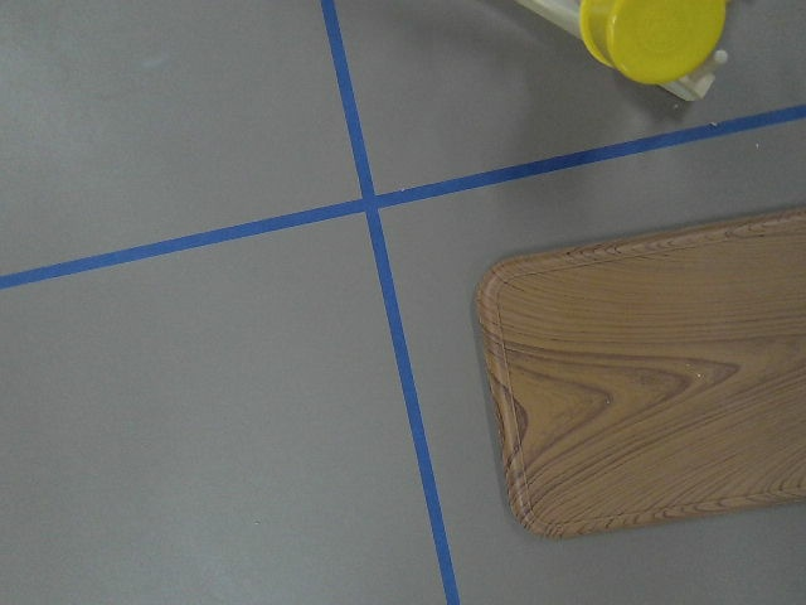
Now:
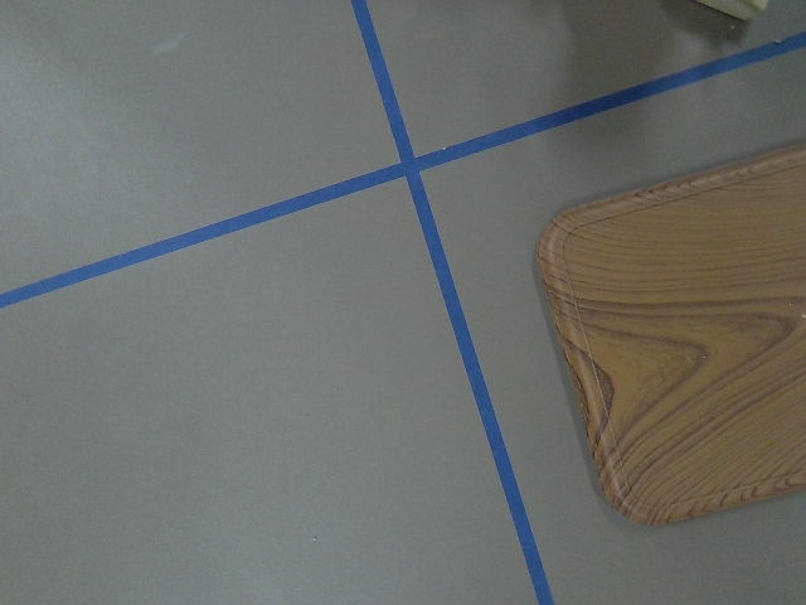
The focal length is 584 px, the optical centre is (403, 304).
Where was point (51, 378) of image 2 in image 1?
[26, 362]
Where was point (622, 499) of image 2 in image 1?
[524, 515]
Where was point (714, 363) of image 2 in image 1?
[616, 408]
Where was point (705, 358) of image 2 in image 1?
[609, 403]
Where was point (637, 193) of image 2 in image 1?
[569, 252]
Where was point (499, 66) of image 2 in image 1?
[460, 118]
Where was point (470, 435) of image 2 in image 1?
[401, 448]
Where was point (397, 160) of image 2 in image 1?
[358, 196]
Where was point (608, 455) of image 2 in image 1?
[517, 477]
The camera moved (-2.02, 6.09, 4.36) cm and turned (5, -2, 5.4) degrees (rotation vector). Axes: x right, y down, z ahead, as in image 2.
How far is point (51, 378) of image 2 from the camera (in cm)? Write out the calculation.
Match in image 1: (26, 362)
Lens distortion: small
Corrected for the turn = (26, 362) rotated by (-5, 2, -5.4) degrees = (58, 446)
Disparity in y = 446 − 378 = 68 px
Pixels from centre = 446 − 304 = 142 px
Depth = (focal length × move down − pixels from centre × move ahead) / disparity = (584 × 6.09 − 142 × 4.36) / 68 = (3556.56 − 619.12) / 68 = 2937.44 / 68 = 43.2 cm
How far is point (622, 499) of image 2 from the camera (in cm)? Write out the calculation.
Match in image 1: (524, 515)
Lens distortion: small
Corrected for the turn = (524, 515) rotated by (-5, 2, -5.4) degrees = (573, 563)
Disparity in y = 563 − 499 = 64 px
Pixels from centre = 563 − 304 = 259 px
Depth = (focal length × move down − pixels from centre × move ahead) / disparity = (584 × 6.09 − 259 × 4.36) / 64 = (3556.56 − 1129.24) / 64 = 2427.32 / 64 = 37.9 cm
